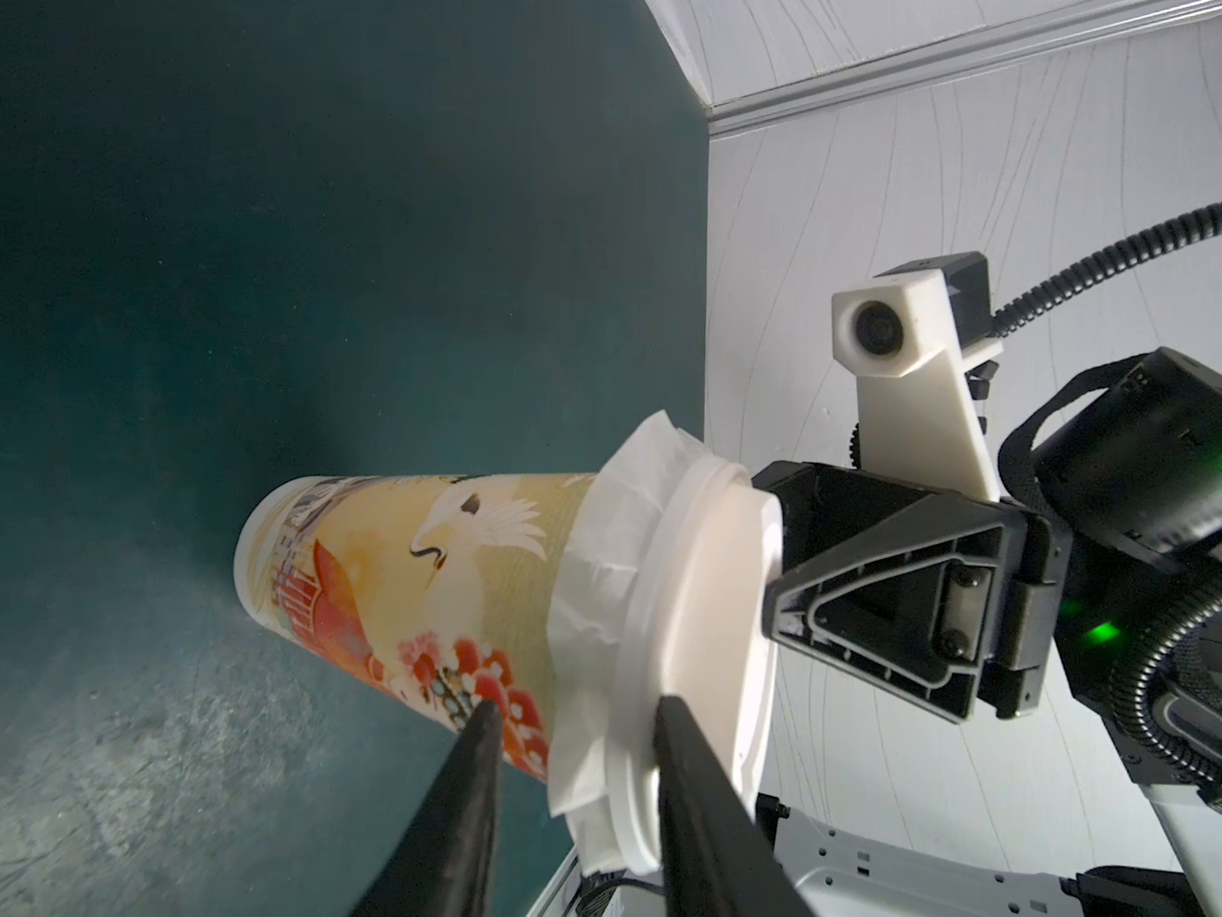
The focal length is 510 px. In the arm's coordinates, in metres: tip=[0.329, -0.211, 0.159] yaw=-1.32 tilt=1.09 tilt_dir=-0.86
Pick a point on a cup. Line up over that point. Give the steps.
Cup: pixel (403, 575)
Where the gripper would land: (578, 738)
Gap right in the picture ≈ 0.012 m (measured in the arm's xy plane; from this camera angle, the point appears left of the landing spot)
Gap up in the picture ≈ 0.018 m
Picture right, in the arm's axes = (cos(yaw), sin(yaw)) = (cos(-1.32), sin(-1.32)) = (0.248, -0.969)
Picture up, in the arm's axes = (-sin(yaw), cos(yaw)) = (0.969, 0.248)
Move = gap right × picture right + gap up × picture up = 0.012 × (0.248, -0.969) + 0.018 × (0.969, 0.248) = (0.020, -0.007) m
Target = tip + move = (0.329, -0.211) + (0.020, -0.007) = (0.349, -0.218) m
Distance to move = √(0.020² + (-0.007)²) = 0.021 m
Lined up to begin with (within 0.02 m)? 0.021 ≥ 0.02, so no
